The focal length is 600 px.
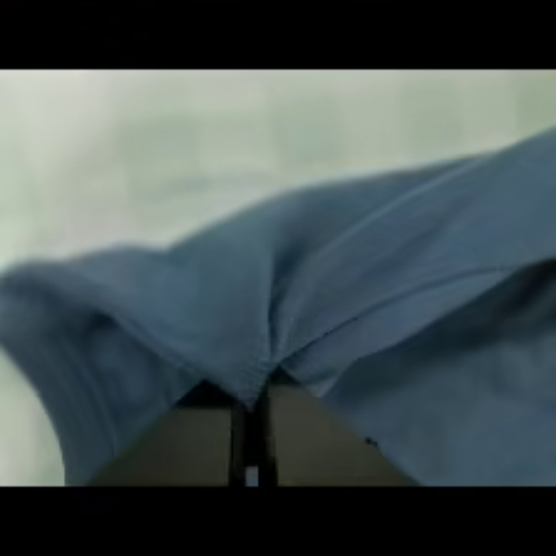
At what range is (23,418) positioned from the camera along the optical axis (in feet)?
0.838

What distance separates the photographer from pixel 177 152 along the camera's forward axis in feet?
0.907

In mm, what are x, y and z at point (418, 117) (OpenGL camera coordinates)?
(87, 92, -324)

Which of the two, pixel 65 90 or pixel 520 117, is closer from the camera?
pixel 65 90

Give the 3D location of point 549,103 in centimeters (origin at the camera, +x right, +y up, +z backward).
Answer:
(17.4, 11.1, -35.6)

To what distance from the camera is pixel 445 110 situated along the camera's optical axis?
1.082 ft

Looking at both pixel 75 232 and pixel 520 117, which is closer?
pixel 75 232

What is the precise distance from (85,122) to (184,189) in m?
0.052

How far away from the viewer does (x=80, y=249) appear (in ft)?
0.858

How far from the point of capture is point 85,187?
262mm

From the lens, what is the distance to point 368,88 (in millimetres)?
313

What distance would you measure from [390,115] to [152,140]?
130 millimetres

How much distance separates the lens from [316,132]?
0.302 meters

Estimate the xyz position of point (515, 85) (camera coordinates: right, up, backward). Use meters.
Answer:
(0.149, 0.118, -0.347)

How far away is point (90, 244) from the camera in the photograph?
26.3 centimetres

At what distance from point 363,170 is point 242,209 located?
7.2 cm

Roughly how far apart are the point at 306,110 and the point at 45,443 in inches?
7.87

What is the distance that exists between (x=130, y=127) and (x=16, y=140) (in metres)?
0.049

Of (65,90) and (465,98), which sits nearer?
(65,90)

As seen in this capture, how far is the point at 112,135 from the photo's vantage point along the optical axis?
0.266 metres
